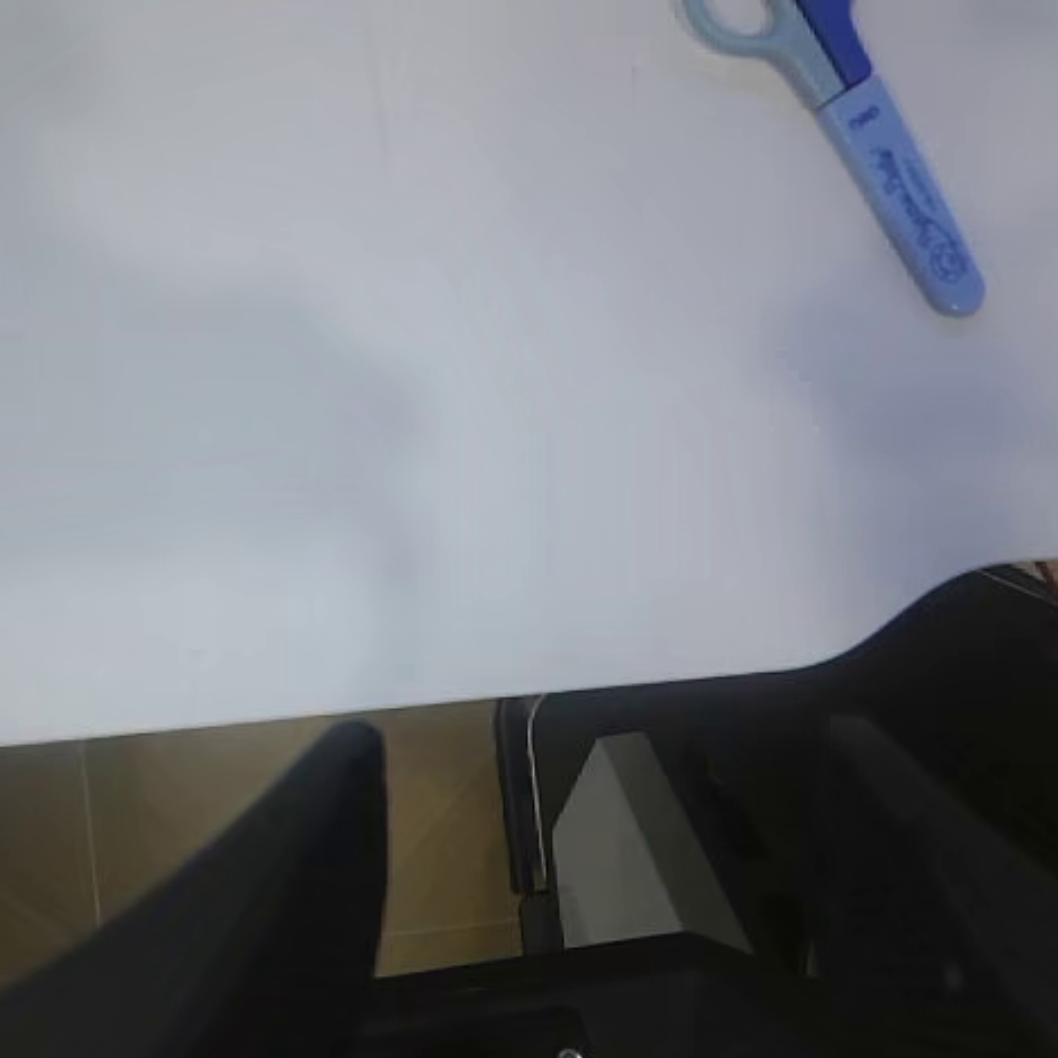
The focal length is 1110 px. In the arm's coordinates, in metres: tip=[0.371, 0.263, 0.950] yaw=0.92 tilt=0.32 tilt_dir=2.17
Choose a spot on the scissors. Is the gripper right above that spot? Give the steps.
Scissors: pixel (810, 43)
Where the gripper would land: (520, 579)
Gap right in the picture ≈ 0.077 m
Gap up in the picture ≈ 0.143 m
Picture right, in the arm's axes = (cos(yaw), sin(yaw)) = (cos(0.92), sin(0.92)) = (0.606, 0.796)
Picture up, in the arm's axes = (-sin(yaw), cos(yaw)) = (-0.796, 0.606)
Move = gap right * picture right + gap up * picture up = 0.077 * (0.606, 0.796) + 0.143 * (-0.796, 0.606) = (-0.067, 0.148) m
Target = tip + move = (0.371, 0.263) + (-0.067, 0.148) = (0.304, 0.411) m
Length of the move = sqrt((-0.067)^2 + 0.148^2) = 0.162 m
Lined up (within 0.02 m)? 0.162 >= 0.02, so no
